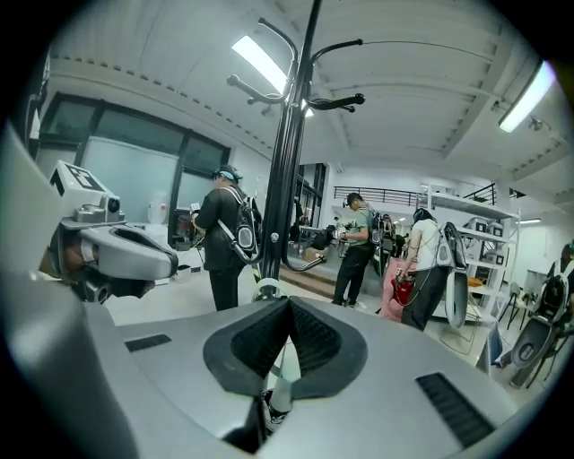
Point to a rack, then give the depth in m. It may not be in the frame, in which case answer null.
(291,162), 0.2 metres

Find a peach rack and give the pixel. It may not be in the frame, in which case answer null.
null

